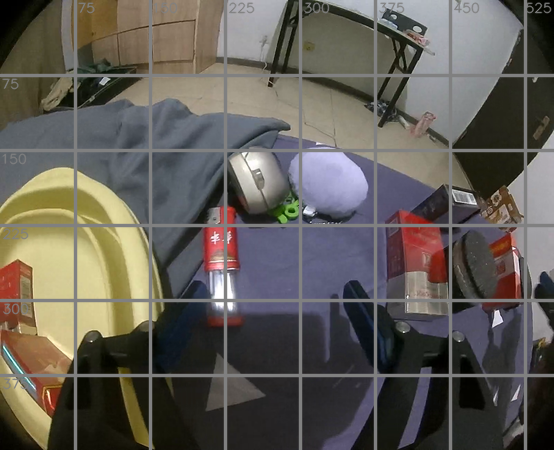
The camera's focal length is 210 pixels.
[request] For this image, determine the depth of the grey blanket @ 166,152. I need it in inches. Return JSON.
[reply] {"value_in": 6.2}
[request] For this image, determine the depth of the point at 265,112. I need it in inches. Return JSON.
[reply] {"value_in": 43.5}
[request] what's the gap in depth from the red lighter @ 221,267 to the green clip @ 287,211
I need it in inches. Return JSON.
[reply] {"value_in": 1.1}
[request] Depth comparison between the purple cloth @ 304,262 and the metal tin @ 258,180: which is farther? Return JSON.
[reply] {"value": "purple cloth"}
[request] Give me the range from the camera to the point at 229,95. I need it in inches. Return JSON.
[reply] {"value_in": 45.4}
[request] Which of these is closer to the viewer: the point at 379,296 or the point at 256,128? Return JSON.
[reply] {"value": "point at 379,296"}
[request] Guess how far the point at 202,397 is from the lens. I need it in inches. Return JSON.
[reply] {"value_in": 4.1}
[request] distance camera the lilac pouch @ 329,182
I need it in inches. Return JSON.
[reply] {"value_in": 5.8}
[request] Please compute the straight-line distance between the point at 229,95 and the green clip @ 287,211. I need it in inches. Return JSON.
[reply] {"value_in": 52.7}
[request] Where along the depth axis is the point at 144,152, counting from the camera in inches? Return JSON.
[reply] {"value_in": 6.0}
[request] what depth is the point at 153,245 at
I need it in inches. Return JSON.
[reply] {"value_in": 5.4}
